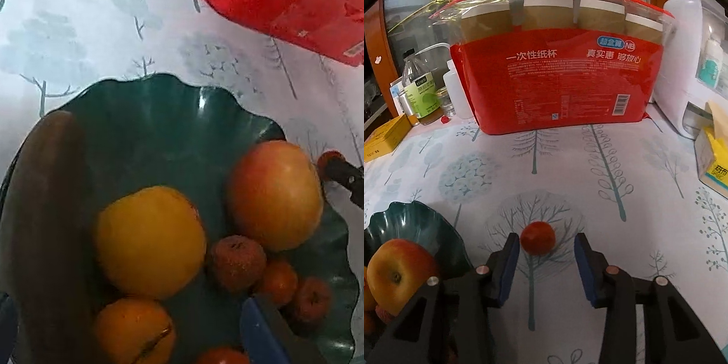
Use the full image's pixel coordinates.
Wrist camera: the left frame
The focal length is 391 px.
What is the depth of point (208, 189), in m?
0.245
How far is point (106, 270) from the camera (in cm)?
17.3
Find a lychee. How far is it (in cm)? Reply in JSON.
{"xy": [237, 263], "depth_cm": 20.0}
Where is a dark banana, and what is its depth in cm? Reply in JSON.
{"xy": [56, 259], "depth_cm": 14.5}
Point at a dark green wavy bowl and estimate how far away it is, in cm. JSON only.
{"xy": [165, 113], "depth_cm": 24.1}
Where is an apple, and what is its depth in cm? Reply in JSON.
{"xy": [276, 193], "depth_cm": 20.0}
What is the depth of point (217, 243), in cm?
21.0
